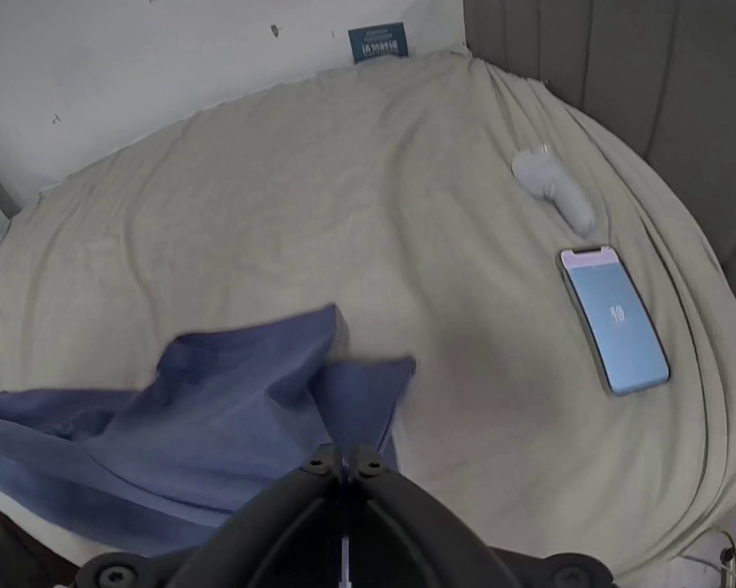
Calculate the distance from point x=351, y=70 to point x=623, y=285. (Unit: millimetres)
Somewhere around 872 millimeters.
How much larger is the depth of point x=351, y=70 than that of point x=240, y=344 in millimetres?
My estimate is 518 millimeters.
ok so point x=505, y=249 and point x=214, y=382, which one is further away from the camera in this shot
Farther: point x=505, y=249
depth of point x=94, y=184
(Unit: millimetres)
That's 687 millimeters.
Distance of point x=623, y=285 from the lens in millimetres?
241 millimeters from the camera.
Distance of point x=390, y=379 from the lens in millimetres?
It's roughly 233 millimeters from the lens.
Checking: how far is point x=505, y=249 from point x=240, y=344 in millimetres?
That's roughly 259 millimeters.
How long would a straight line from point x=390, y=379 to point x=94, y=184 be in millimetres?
1000 millimeters
